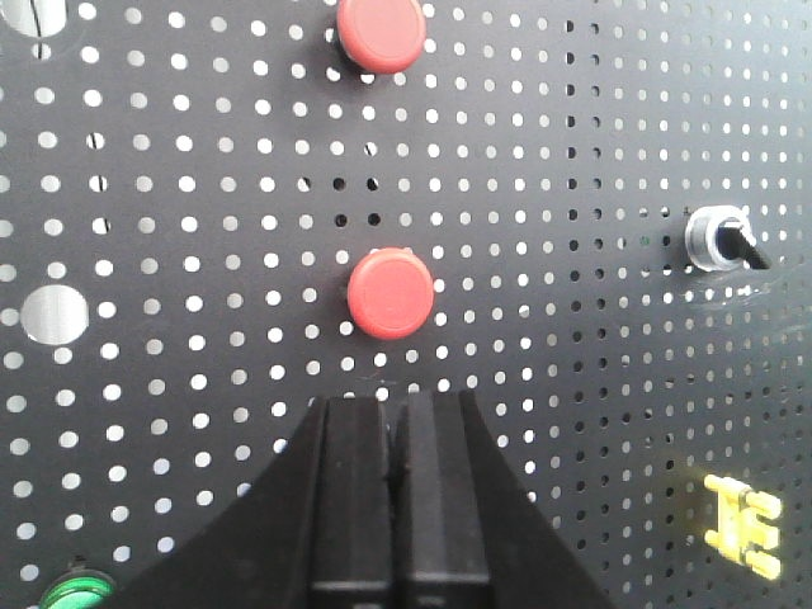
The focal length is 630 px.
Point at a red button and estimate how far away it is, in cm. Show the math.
Location: (390, 291)
Endpoints: (390, 248), (390, 339)
Apparent size = 339 - 248 = 91 px
Real size ~ 3.9 cm
Depth = focal length * real size / apparent size = 630 * 3.9 / 91 = 27.0 cm
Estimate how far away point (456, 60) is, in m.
0.29
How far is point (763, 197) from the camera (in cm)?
38.9
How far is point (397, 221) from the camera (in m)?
0.28
